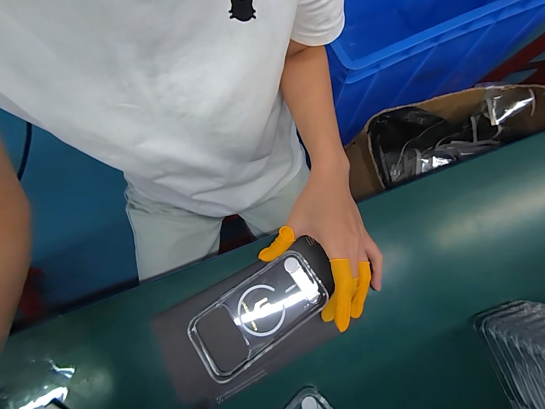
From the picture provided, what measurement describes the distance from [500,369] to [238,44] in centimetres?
42.2

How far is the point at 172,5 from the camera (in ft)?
0.66

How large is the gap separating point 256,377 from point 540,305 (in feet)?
1.05

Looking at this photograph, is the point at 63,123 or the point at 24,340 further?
the point at 24,340

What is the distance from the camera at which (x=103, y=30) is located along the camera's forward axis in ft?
0.67

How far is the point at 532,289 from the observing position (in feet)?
2.48

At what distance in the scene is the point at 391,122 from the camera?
1.846 ft

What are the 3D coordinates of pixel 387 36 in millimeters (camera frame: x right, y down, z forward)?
(416, -604, 933)

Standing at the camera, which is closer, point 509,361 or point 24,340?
point 509,361

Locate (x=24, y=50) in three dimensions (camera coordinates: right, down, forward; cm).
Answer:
(-18.9, -11.8, 19.8)

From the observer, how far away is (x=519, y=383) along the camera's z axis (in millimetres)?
254

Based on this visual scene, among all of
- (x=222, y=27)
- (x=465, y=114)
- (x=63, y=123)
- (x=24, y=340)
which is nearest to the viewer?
(x=222, y=27)

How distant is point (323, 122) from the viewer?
32.7 cm

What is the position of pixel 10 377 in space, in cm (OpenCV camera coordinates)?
(-27.7, 18.3, 27.3)

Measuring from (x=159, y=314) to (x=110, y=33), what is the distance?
284mm

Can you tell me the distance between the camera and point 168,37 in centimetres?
22.1

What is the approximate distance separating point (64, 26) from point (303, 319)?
343mm

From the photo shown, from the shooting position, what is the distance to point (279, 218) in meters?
0.53

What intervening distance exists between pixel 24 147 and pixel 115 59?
27.2 centimetres

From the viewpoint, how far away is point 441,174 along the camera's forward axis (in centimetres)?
33.3

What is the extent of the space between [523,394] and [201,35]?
1.492 ft

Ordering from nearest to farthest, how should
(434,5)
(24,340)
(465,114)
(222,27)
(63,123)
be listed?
1. (222,27)
2. (63,123)
3. (24,340)
4. (465,114)
5. (434,5)

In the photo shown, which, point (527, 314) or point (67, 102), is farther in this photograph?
point (527, 314)
